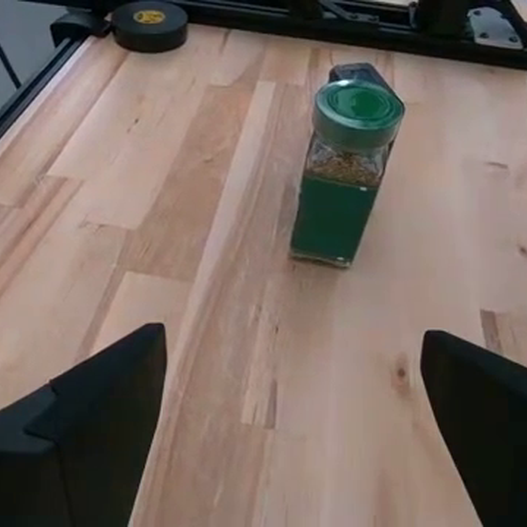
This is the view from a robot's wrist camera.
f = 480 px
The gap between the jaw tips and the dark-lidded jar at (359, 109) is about 16.7 cm.
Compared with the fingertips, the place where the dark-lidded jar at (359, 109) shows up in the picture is higher.
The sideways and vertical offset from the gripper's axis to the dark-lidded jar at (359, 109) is 4.3 cm right and 4.6 cm up.
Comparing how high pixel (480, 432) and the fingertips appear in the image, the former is lower.
